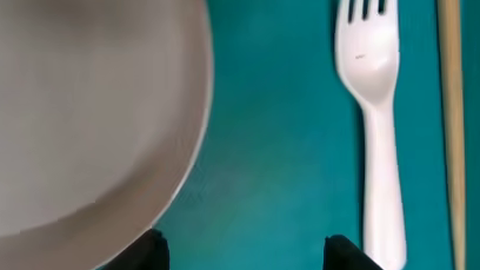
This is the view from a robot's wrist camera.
The side offset from the fingertips to the teal tray at (270, 160) works out to 1 centimetre to the right.
The Euclidean distance from the gripper fingertips to the pale pink plate at (22, 78) is 10 centimetres.
The lateral shift required before the jaws line up with the white fork at (378, 124) is 5 centimetres to the right.
For alignment with the thin chopstick at (448, 78), the direction of travel is right.
The z-distance from the camera to the white fork at (378, 124) is 15 centimetres.
For the fingers to point right at the thin chopstick at (448, 78), the wrist-cam view says move up.
